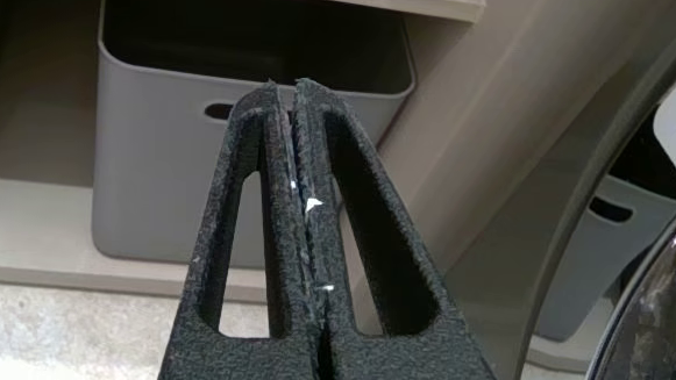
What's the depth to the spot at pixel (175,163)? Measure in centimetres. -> 64.4 centimetres
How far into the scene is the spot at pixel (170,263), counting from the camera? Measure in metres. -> 0.789 metres
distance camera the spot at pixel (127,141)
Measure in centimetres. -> 61.5 centimetres
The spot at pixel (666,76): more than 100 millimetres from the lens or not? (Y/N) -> Y
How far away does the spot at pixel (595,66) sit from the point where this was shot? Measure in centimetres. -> 49.7 centimetres
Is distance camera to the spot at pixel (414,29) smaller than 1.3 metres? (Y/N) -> Y
